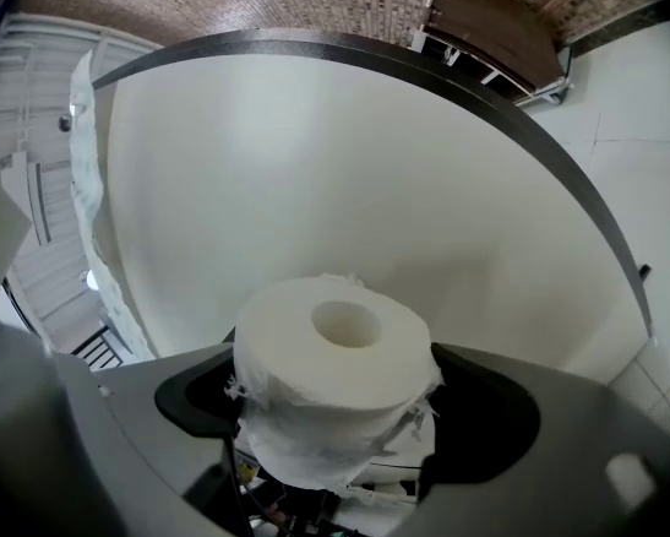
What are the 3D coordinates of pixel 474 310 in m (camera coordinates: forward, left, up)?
(0.138, -0.121, -0.039)

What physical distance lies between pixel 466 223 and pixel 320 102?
0.415 ft

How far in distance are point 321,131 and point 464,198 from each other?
10.4cm

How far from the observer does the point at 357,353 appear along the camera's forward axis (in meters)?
0.067

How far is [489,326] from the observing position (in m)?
0.142

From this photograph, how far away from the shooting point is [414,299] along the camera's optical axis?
0.474 ft

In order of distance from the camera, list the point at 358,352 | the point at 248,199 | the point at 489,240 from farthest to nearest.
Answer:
the point at 248,199 → the point at 489,240 → the point at 358,352

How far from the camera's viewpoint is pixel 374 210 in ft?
0.391

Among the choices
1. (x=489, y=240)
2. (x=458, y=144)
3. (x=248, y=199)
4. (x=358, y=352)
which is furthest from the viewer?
(x=248, y=199)

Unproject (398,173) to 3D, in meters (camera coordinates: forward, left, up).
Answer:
(0.105, -0.041, 0.060)

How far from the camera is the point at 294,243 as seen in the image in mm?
144

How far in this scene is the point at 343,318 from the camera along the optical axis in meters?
0.088

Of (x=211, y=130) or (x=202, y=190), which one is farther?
(x=202, y=190)

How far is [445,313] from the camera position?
145 millimetres

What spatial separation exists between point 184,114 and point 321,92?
134 millimetres

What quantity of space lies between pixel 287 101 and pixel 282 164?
1.78 inches

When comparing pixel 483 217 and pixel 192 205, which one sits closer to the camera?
pixel 483 217

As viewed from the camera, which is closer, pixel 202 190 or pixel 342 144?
pixel 342 144

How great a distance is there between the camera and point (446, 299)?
0.455 ft

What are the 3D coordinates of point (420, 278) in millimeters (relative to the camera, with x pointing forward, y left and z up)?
(135, -66, -9)

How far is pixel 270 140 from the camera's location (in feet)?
0.359

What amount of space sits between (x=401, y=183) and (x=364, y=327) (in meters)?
0.090

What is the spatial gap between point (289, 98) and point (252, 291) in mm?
169
